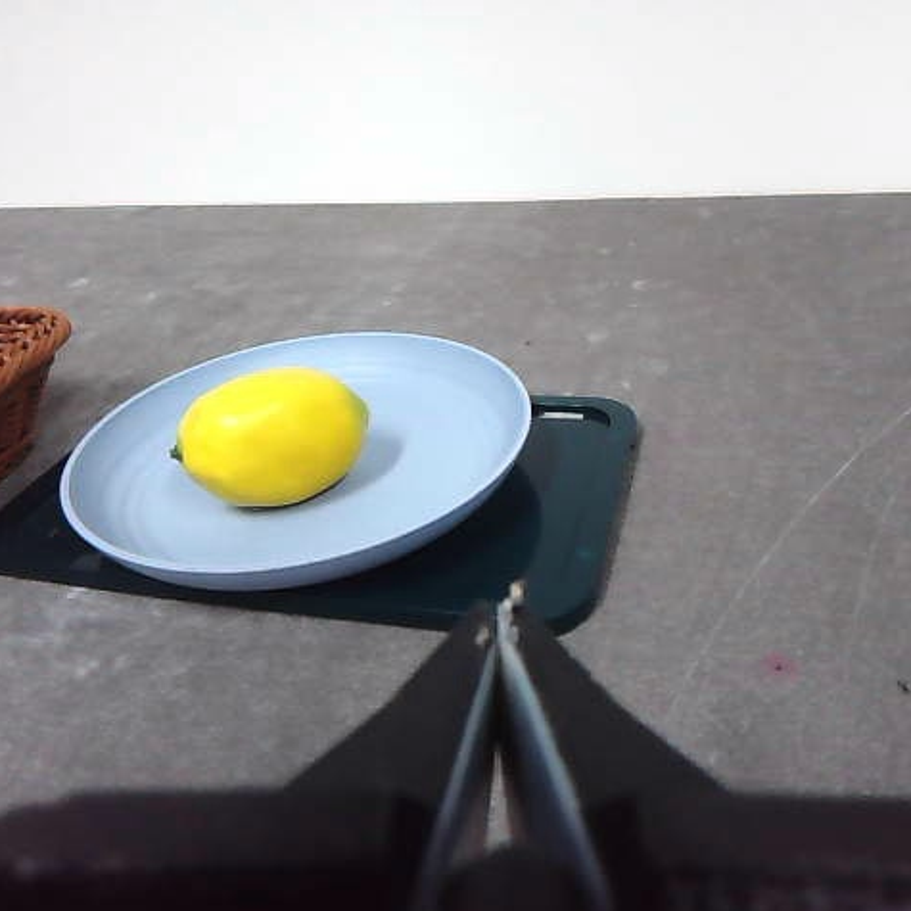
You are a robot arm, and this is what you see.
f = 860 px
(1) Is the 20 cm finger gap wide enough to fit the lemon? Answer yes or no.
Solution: Yes
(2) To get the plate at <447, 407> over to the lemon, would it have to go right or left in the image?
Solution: Left
